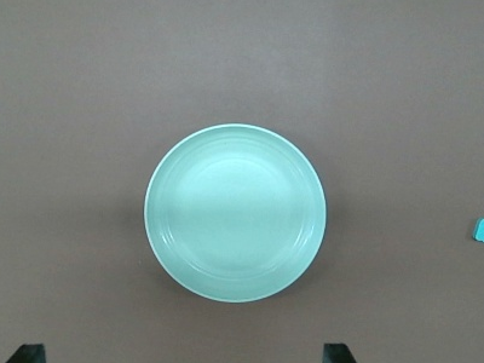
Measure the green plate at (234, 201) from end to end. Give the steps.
Real size ≈ 19.6 cm
Edge pixels: (144, 212), (324, 212)
Size in pixels = 324 - 144 = 180 px
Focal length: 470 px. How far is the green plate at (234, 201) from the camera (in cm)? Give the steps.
Distance = focal length · real size / size in pixels = 470 · 19.6 / 180 = 51.2 cm
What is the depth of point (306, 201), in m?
0.516
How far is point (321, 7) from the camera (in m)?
0.505
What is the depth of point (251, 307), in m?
0.548
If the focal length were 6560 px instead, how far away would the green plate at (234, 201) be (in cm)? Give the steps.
Distance = focal length · real size / size in pixels = 6560 · 19.6 / 180 = 714.3 cm
